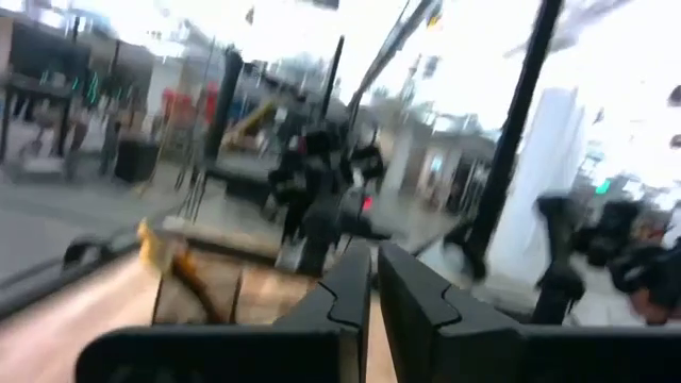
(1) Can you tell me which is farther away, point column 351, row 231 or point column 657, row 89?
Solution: point column 657, row 89
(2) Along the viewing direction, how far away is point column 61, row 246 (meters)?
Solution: 2.36 metres
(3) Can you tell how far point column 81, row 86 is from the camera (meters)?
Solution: 3.68 metres
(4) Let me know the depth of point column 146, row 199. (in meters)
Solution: 3.72 metres
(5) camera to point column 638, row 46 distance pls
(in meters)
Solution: 3.52 metres
